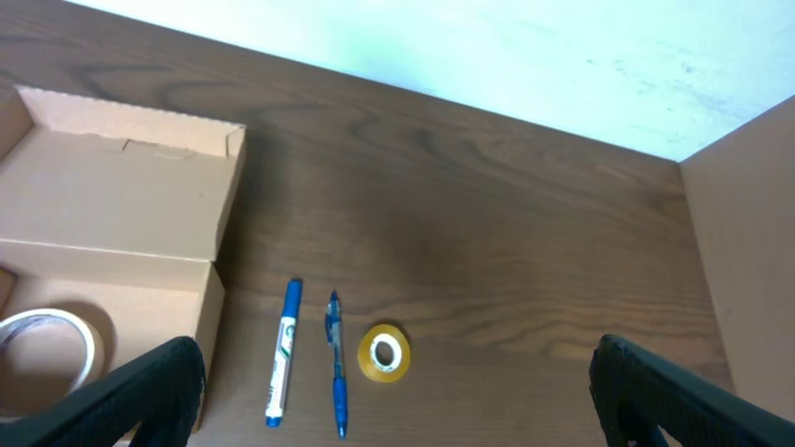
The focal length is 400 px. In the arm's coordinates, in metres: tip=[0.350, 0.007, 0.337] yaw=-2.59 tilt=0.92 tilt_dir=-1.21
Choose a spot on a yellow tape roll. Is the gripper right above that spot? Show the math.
Yellow tape roll: pixel (385, 334)
Going straight down, the gripper lands at: (309, 409)
Error right in the picture ≈ 0.072 m
Error up in the picture ≈ 0.074 m
Picture right, in the arm's axes = (cos(yaw), sin(yaw)) = (cos(-2.59), sin(-2.59)) = (-0.852, -0.524)
Picture up, in the arm's axes = (-sin(yaw), cos(yaw)) = (0.524, -0.852)
Move = error right × picture right + error up × picture up = 0.072 × (-0.852, -0.524) + 0.074 × (0.524, -0.852) = (-0.023, -0.101) m
Target = tip + move = (0.350, 0.007) + (-0.023, -0.101) = (0.327, -0.094) m
Length of the move = √((-0.023)² + (-0.101)²) = 0.104 m
Lined up (within 0.02 m)? 0.104 ≥ 0.02, so no
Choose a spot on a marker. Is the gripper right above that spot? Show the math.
Marker: pixel (282, 355)
Going straight down, the gripper lands at: (309, 409)
Error right in the picture ≈ -0.033 m
Error up in the picture ≈ 0.048 m
Picture right, in the arm's axes = (cos(yaw), sin(yaw)) = (cos(-2.59), sin(-2.59)) = (-0.852, -0.524)
Picture up, in the arm's axes = (-sin(yaw), cos(yaw)) = (0.524, -0.852)
Move = error right × picture right + error up × picture up = -0.033 × (-0.852, -0.524) + 0.048 × (0.524, -0.852) = (0.053, -0.024) m
Target = tip + move = (0.350, 0.007) + (0.053, -0.024) = (0.403, -0.017) m
Length of the move = √(0.053² + (-0.024)²) = 0.058 m
Lined up (within 0.02 m)? 0.058 ≥ 0.02, so no
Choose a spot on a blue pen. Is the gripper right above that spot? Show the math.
Blue pen: pixel (336, 311)
Going straight down, the gripper lands at: (309, 409)
Error right in the picture ≈ 0.018 m
Error up in the picture ≈ 0.098 m
Picture right, in the arm's axes = (cos(yaw), sin(yaw)) = (cos(-2.59), sin(-2.59)) = (-0.852, -0.524)
Picture up, in the arm's axes = (-sin(yaw), cos(yaw)) = (0.524, -0.852)
Move = error right × picture right + error up × picture up = 0.018 × (-0.852, -0.524) + 0.098 × (0.524, -0.852) = (0.036, -0.093) m
Target = tip + move = (0.350, 0.007) + (0.036, -0.093) = (0.386, -0.086) m
Length of the move = √(0.036² + (-0.093)²) = 0.100 m
Lined up (within 0.02 m)? 0.100 ≥ 0.02, so no
